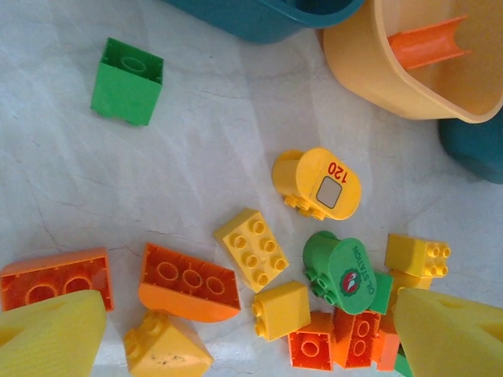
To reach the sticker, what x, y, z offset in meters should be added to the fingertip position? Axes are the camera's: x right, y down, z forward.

(0.077, 0.035, 0.138)

